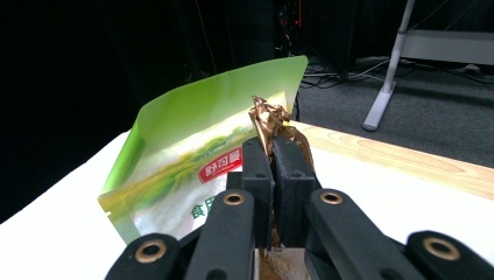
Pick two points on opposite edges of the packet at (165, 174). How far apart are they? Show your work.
Real size ≈ 12.7 cm
Opposite edges: (119, 234), (250, 65)
Size in the image = sqrt((250 - 119)^2 + (234 - 65)^2) = 214 px
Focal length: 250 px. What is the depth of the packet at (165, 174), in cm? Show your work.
Depth = focal length * real size / size in the image = 250 * 12.7 / 214 = 14.8 cm
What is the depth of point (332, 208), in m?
0.066
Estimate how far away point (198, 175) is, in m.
0.168
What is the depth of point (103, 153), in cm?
42.8
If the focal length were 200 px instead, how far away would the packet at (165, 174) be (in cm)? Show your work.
Depth = focal length * real size / size in the image = 200 * 12.7 / 214 = 11.9 cm
